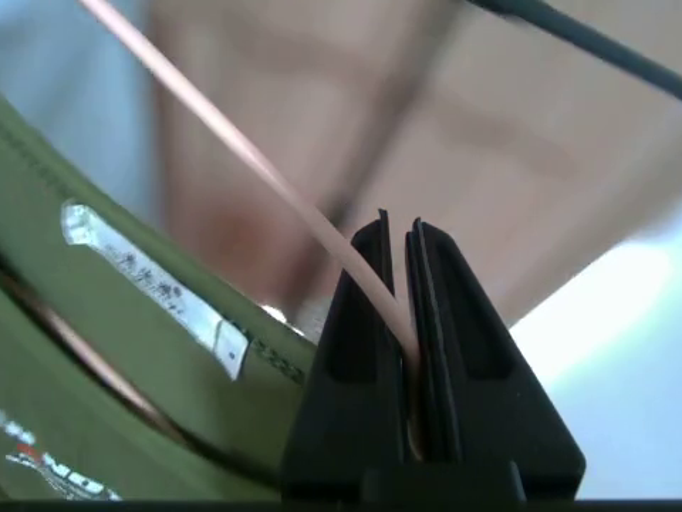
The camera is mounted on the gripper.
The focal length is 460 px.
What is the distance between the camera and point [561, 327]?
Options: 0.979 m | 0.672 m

0.979 m

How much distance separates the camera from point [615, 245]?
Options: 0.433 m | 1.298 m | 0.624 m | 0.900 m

0.900 m

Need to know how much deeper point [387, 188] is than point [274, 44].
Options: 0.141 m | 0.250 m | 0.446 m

0.250 m

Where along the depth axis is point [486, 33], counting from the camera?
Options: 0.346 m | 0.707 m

0.707 m

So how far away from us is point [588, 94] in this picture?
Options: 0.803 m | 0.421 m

0.803 m

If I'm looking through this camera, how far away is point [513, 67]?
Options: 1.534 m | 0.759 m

0.759 m

